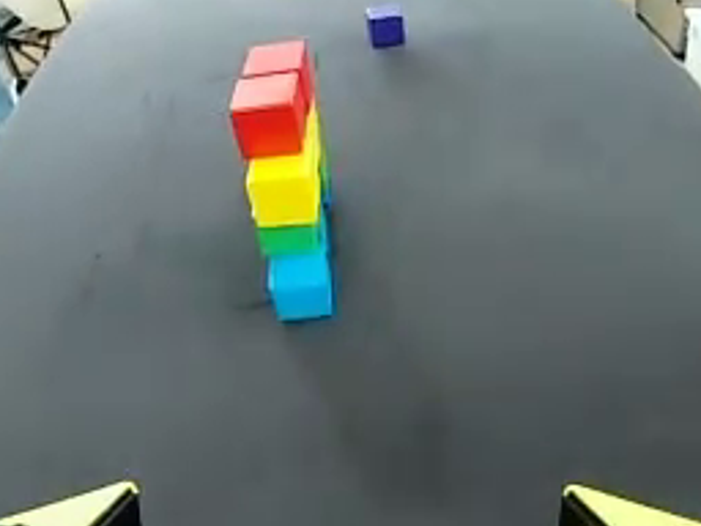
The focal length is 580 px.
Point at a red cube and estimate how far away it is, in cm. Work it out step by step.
Position in the image: (269, 105)
Endpoints: (234, 120), (307, 110)
Size in the image = √((307 - 234)² + (120 - 110)²) = 74 px
Actual size ≈ 3.4 cm
Distance = focal length × actual size / size in the image = 580 × 3.4 / 74 = 26.6 cm
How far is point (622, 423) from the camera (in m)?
0.26
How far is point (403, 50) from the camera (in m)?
0.50
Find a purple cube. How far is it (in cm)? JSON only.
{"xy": [384, 17], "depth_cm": 48.1}
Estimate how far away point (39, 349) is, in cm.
32.8
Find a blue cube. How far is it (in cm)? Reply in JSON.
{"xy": [299, 278], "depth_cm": 30.2}
